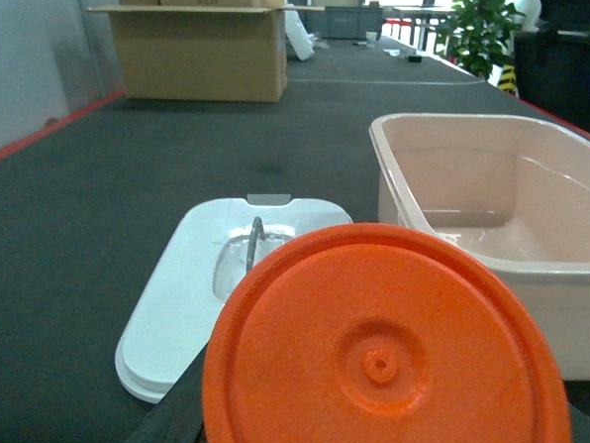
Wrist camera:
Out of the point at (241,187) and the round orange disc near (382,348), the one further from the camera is the point at (241,187).
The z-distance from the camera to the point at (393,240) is 67 mm.
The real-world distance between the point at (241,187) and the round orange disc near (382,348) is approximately 632 mm.
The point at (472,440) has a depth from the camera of 59 mm.
